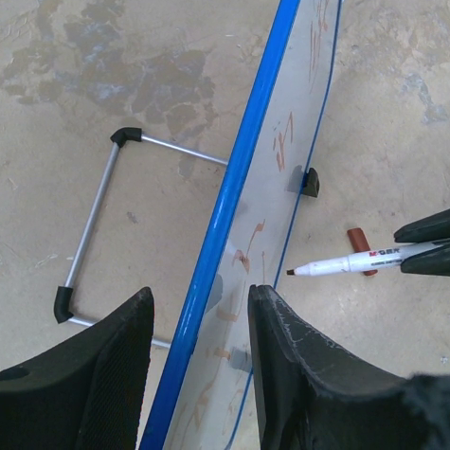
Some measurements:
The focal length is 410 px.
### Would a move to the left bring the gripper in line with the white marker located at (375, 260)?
no

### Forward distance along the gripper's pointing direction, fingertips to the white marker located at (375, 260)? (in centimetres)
Still 4.1 cm.

